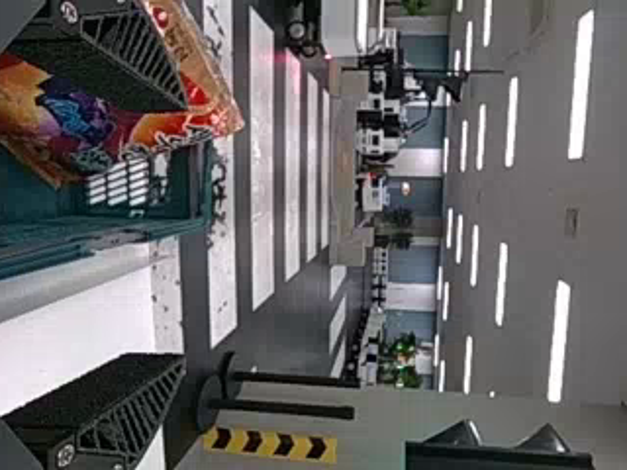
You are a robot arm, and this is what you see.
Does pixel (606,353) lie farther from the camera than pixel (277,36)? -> no
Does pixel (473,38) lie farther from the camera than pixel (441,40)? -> no
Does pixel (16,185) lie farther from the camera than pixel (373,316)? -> no
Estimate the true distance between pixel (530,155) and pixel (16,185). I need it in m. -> 5.53
